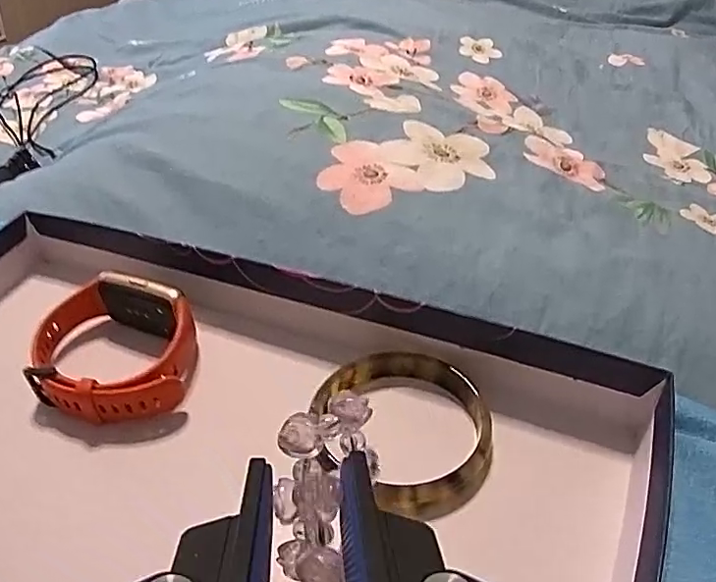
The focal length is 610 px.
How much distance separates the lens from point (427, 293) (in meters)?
0.39

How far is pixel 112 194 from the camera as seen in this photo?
46.3cm

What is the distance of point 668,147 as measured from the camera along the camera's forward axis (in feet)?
2.09

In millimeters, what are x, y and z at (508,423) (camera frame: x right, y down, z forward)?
(53, 46, 205)

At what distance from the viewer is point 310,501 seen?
12.1 centimetres

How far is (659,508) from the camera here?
0.15 meters

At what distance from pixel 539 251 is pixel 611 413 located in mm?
218

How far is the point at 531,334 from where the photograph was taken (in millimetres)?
200

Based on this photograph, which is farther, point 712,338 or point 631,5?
point 631,5

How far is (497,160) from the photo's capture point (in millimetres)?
494

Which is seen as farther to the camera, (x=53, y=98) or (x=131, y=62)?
(x=131, y=62)

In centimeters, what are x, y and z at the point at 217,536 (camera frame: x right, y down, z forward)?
(-2.3, 4.0, 9.1)

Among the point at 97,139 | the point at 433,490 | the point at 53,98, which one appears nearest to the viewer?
the point at 433,490

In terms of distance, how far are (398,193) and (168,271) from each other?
0.23 meters

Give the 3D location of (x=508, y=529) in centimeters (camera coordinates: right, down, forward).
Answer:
(4.8, 7.3, 17.2)

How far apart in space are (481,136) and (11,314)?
1.352 feet

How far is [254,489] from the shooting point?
0.344 ft

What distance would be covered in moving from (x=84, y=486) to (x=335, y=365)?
0.334 feet

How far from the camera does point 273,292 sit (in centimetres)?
23.2

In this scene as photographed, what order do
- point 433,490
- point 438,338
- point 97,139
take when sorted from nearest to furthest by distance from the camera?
point 433,490, point 438,338, point 97,139

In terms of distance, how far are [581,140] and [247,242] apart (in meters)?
0.41

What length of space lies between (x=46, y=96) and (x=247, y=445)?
2.713 feet

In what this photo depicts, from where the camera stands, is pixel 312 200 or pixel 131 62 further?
pixel 131 62
